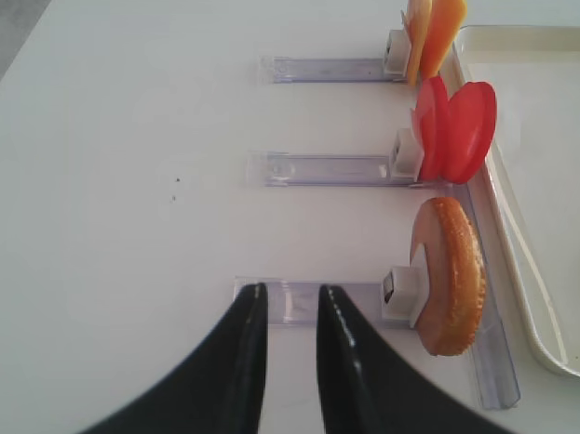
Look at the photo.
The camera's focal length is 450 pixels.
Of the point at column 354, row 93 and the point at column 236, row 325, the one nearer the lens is the point at column 236, row 325.
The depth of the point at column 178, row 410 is 6.6 cm.
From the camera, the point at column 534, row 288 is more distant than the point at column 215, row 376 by 26.2 cm.
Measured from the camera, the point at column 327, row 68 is 48.1 cm away.
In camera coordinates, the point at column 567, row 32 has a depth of 47.4 cm.
